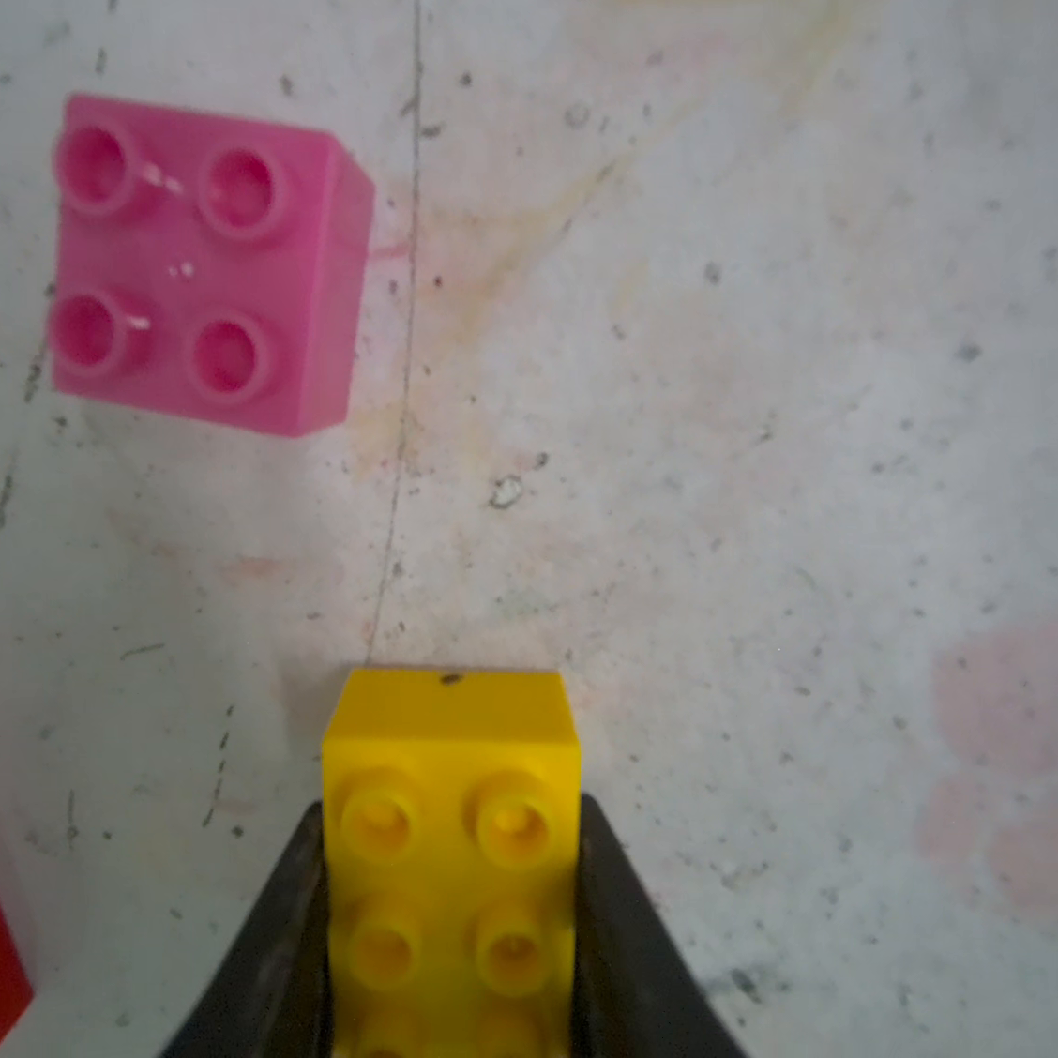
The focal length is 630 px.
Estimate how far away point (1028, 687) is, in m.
0.088
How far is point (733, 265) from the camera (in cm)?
8.3
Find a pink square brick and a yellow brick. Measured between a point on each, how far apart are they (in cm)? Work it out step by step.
Pink square brick: at (215, 211), depth ≈ 6.6 cm
Yellow brick: at (453, 750), depth ≈ 7.7 cm
Gap across the image ≈ 6.2 cm
Depth gap = 7.7 - 6.6 = 1.1 cm
Distance = sqrt(gap across the image^2 + depth gap^2) = sqrt(6.2^2 + 1.1^2) = 6.3 cm
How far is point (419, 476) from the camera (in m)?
0.092
